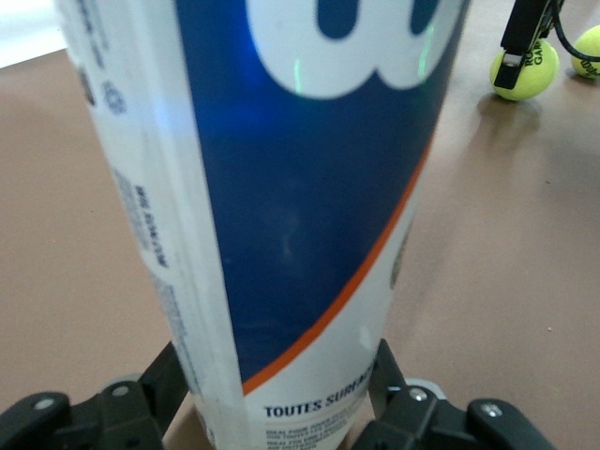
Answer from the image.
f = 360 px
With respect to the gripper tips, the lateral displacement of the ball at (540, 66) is 26.9 centimetres to the right.
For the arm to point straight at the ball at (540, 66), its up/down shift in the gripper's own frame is 21.9 centimetres up.
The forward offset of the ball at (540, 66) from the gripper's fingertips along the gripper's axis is 24.9 centimetres.
